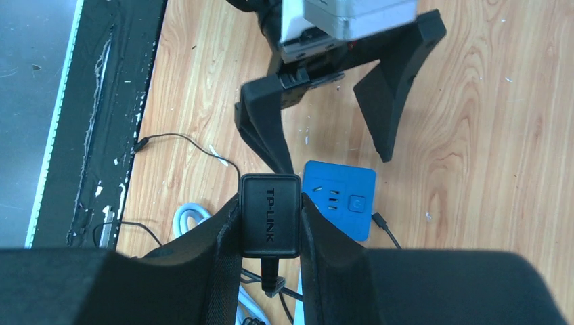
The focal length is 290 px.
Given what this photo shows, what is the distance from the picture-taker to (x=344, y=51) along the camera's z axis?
19.4cm

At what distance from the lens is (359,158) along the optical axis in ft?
1.054

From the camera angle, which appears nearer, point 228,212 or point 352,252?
point 352,252

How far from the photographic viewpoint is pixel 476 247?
295mm

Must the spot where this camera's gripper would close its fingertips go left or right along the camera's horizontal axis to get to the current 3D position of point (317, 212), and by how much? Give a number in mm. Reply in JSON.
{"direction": "right", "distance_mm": 19}

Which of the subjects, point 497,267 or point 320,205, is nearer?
point 497,267

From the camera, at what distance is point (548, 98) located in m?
0.294

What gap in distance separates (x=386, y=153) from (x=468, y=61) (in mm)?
153

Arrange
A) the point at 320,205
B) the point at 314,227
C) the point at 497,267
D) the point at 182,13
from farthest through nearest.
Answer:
the point at 182,13, the point at 320,205, the point at 314,227, the point at 497,267

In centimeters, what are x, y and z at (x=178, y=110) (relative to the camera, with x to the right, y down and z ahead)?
(-13.2, -6.3, 36.2)

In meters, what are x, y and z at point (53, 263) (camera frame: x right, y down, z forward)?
(-0.027, 0.012, 0.033)

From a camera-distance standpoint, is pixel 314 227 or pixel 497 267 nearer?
pixel 497 267

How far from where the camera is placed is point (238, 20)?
1.174 feet

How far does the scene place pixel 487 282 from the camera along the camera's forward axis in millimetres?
32

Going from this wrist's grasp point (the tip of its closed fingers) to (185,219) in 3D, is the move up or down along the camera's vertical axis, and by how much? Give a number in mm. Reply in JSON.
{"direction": "down", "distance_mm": 49}

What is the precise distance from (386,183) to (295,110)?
130 mm

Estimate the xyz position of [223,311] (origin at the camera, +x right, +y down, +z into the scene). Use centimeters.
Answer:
(-1.7, 4.3, 8.2)

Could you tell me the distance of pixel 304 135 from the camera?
0.334m

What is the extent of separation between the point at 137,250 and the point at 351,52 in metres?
0.334

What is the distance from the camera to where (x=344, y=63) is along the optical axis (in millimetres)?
206

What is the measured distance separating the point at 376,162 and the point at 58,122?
413 millimetres

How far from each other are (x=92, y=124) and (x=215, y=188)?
19.0cm

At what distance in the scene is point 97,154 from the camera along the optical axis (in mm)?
376

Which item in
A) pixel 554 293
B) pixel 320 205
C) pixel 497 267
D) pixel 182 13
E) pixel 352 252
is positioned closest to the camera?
pixel 497 267

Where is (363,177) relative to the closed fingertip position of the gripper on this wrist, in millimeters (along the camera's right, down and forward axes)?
(70, -7, 85)

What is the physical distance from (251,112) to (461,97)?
0.255 metres

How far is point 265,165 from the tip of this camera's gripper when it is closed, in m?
0.190
